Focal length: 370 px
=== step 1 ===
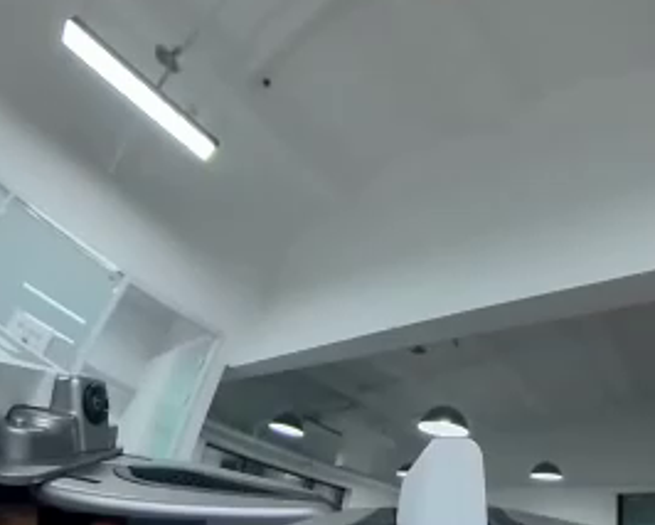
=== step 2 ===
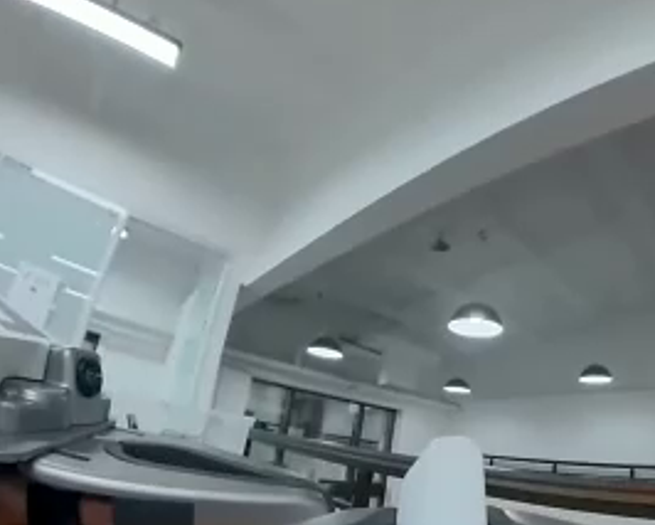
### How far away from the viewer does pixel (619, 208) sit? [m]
Looks like 3.34 meters.

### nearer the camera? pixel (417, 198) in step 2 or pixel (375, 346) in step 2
Pixel (417, 198) in step 2 sits closer.

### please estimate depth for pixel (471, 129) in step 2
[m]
I'd say 1.61 meters.

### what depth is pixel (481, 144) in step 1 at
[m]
That's 2.81 meters.

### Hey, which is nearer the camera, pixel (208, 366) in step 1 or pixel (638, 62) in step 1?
Looks like pixel (638, 62) in step 1.

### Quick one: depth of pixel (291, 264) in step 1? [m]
4.12 meters.

